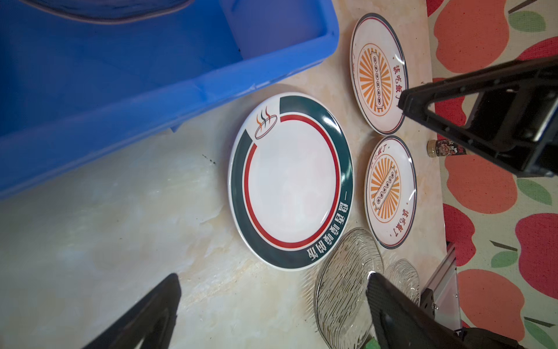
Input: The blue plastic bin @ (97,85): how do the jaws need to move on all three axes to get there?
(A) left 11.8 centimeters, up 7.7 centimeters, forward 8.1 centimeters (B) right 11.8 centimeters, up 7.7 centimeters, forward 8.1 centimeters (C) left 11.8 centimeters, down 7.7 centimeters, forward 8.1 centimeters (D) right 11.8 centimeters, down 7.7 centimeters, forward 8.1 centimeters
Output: (A) left 11.8 centimeters, up 7.7 centimeters, forward 8.1 centimeters
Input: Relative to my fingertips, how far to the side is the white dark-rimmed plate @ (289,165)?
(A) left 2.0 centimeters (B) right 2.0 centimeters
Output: (B) right 2.0 centimeters
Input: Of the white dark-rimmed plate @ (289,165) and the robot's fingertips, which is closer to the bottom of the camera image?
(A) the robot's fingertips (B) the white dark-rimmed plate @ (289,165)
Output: (A) the robot's fingertips
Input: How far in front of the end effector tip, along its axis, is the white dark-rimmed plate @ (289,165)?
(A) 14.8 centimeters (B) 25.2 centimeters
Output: (A) 14.8 centimeters
